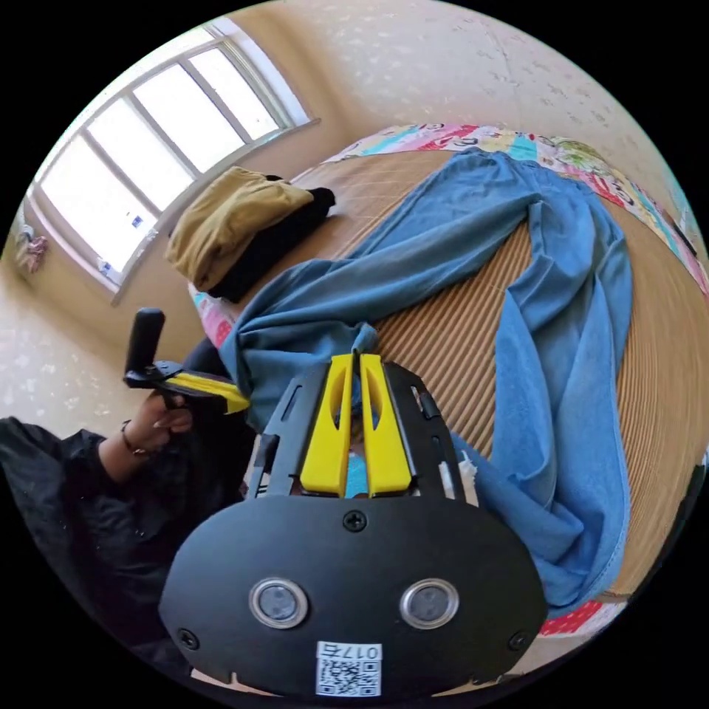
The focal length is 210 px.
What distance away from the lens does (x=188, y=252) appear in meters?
0.301

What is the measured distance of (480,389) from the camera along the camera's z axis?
0.553 ft

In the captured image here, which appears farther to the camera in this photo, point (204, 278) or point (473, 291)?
point (204, 278)

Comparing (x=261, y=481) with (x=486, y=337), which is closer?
(x=261, y=481)

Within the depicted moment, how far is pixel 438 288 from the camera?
0.213m

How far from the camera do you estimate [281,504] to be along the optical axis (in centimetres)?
4.7

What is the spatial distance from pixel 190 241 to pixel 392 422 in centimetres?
50.8

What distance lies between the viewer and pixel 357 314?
21.6 centimetres

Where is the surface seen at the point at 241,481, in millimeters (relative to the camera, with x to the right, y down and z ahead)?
(-247, 256, 367)

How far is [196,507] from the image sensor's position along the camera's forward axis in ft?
0.820

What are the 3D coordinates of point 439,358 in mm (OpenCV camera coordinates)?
(82, -4, 191)

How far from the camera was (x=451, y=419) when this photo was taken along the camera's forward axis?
168 mm

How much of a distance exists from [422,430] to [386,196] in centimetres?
49.8

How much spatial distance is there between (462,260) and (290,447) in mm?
265

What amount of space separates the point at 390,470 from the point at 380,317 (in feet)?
0.606

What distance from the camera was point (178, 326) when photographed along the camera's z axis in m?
1.126

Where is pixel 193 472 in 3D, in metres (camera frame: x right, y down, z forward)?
(-0.301, 0.203, 0.282)

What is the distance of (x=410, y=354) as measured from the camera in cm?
20.2

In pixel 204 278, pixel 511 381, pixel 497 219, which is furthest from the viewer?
pixel 204 278

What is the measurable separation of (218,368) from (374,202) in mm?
502

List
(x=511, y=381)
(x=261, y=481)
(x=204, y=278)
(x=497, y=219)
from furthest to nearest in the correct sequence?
(x=204, y=278) → (x=497, y=219) → (x=511, y=381) → (x=261, y=481)

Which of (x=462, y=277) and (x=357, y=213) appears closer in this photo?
(x=462, y=277)

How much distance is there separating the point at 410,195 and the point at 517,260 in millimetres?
251
